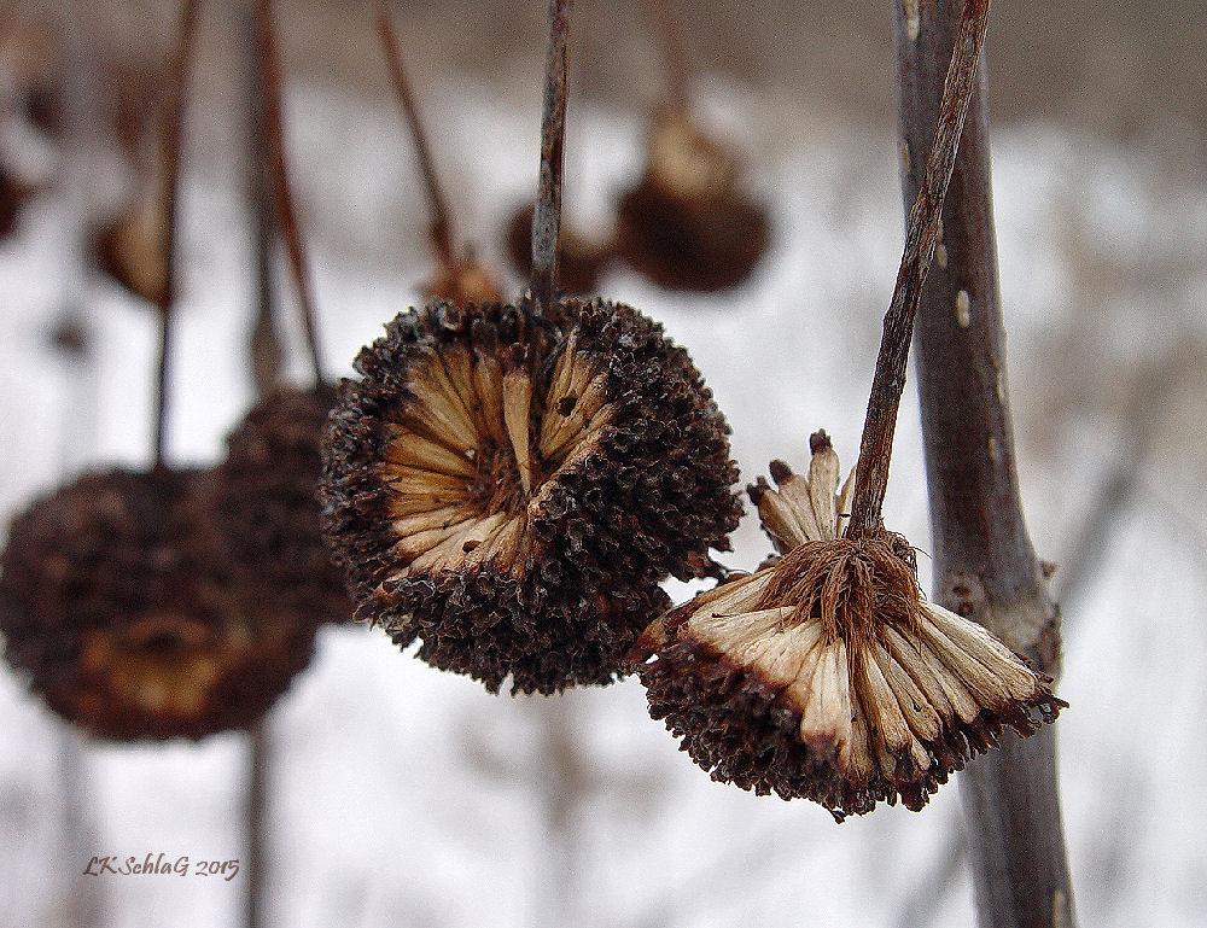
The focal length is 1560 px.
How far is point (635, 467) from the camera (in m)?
0.070
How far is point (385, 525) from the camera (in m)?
0.074
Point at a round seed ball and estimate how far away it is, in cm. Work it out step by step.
Location: (524, 485)
Edges: (325, 529), (727, 442)
Size in pixels = sqrt((727 - 325)^2 + (529 - 442)^2) = 411 px
Real size: about 1.9 cm
Distance from the camera = focal length * real size / size in pixels = 1560 * 1.9 / 411 = 7.2 cm
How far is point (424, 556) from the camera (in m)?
0.073
